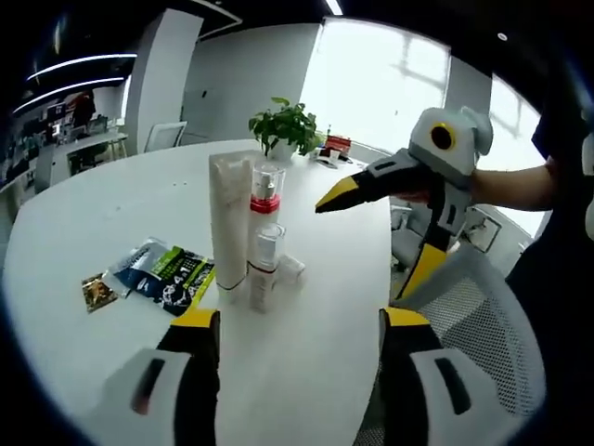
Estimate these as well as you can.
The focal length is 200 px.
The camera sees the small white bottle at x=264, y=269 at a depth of 7.5 inches.
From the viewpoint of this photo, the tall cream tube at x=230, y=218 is 6.9 inches away.
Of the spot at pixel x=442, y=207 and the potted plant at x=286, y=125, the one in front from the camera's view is the spot at pixel x=442, y=207.
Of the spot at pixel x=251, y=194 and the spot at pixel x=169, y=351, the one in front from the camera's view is the spot at pixel x=169, y=351.
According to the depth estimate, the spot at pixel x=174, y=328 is 2.9 inches from the camera.
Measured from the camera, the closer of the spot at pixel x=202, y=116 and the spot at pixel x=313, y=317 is the spot at pixel x=313, y=317.
